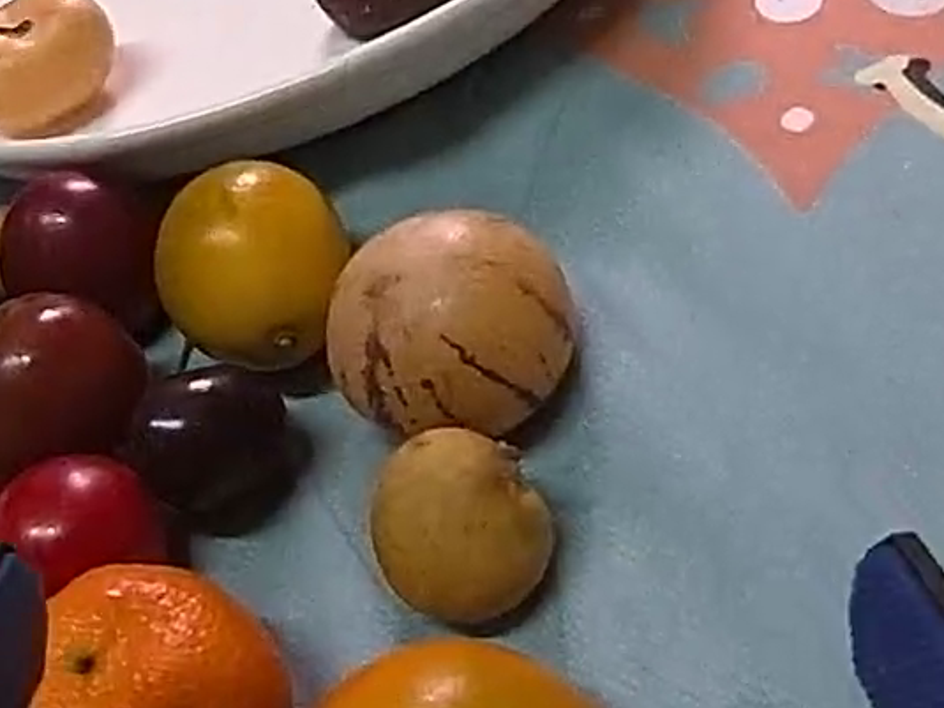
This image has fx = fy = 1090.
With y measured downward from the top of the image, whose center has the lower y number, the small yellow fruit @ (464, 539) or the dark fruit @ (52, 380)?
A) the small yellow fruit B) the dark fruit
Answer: B
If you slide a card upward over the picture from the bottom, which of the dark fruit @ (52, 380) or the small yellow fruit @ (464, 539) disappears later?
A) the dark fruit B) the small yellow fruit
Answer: A
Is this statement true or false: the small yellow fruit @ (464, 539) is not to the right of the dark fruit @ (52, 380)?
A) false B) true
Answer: A
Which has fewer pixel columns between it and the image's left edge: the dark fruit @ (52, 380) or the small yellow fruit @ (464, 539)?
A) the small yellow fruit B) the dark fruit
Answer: B
